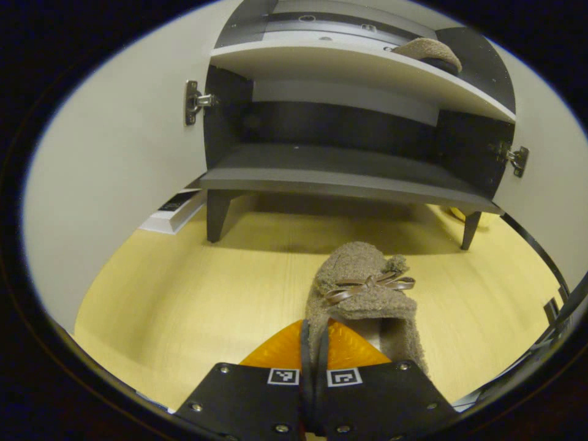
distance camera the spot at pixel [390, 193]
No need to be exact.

about 17 cm

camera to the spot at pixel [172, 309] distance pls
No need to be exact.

about 17 cm

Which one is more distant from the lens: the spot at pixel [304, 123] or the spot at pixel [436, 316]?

the spot at pixel [304, 123]

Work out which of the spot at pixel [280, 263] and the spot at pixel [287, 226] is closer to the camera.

the spot at pixel [280, 263]

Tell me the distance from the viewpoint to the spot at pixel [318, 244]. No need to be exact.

about 27 cm

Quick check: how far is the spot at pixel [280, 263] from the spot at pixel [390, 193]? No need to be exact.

about 16 cm

